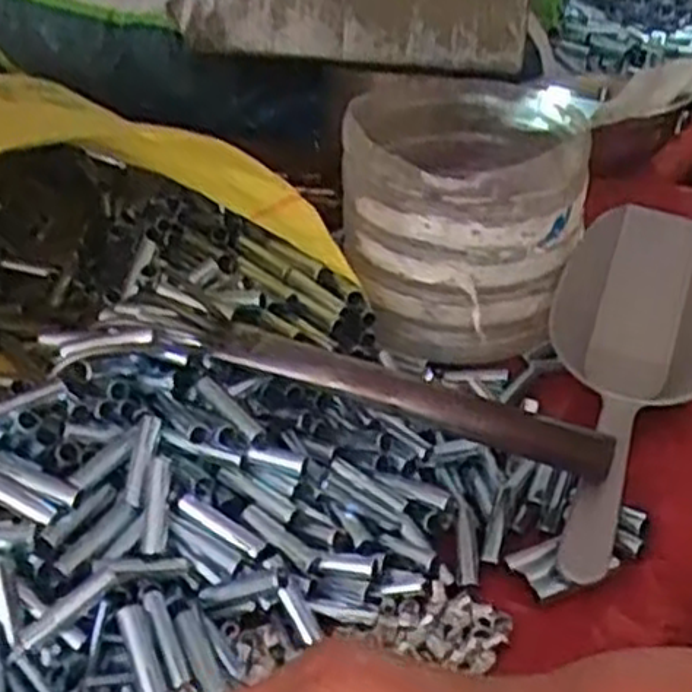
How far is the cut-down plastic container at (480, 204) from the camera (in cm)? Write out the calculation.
Edge pixels: (462, 79), (462, 364)
True size ≈ 19.5 cm
Apparent size = 364 - 79 = 285 px
Focal length ≈ 960 px
Depth = focal length × true size / apparent size = 960 × 19.5 / 285 = 65.7 cm
